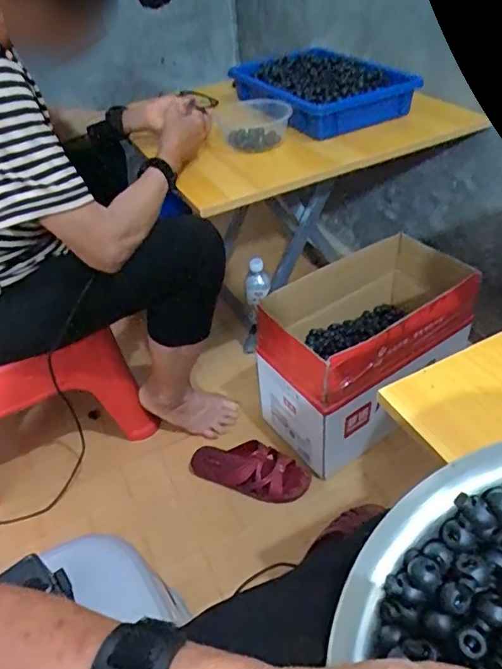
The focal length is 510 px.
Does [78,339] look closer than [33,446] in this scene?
Yes

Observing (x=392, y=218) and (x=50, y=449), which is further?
(x=392, y=218)

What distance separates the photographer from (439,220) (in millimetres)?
1189

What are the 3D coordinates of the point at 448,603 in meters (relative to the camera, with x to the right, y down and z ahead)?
(0.114, 0.155, 0.293)

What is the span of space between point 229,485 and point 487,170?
814 millimetres

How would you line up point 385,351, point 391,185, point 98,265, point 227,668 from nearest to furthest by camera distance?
1. point 227,668
2. point 98,265
3. point 385,351
4. point 391,185

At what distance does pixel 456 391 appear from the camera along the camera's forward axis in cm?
47.5

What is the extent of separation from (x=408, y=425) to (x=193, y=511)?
634 mm

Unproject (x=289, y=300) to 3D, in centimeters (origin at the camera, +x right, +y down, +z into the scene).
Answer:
(7.4, -6.5, 97.9)

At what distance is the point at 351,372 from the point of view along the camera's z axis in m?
0.828

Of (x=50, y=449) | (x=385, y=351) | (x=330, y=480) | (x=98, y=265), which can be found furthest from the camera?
(x=50, y=449)

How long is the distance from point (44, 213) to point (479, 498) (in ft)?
1.972

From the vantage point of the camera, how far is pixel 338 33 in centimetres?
133.2

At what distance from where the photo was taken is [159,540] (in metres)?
0.939

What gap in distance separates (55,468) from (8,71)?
740 mm

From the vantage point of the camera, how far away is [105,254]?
0.712m

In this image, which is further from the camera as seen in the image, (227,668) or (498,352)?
(498,352)

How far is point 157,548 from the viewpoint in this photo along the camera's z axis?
931 mm

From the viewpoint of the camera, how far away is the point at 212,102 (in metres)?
1.196

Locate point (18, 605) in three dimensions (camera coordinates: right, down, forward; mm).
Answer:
(-116, 136, 254)

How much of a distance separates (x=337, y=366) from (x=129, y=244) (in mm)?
370

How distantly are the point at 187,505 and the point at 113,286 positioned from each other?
460 mm

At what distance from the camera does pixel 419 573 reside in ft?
0.973
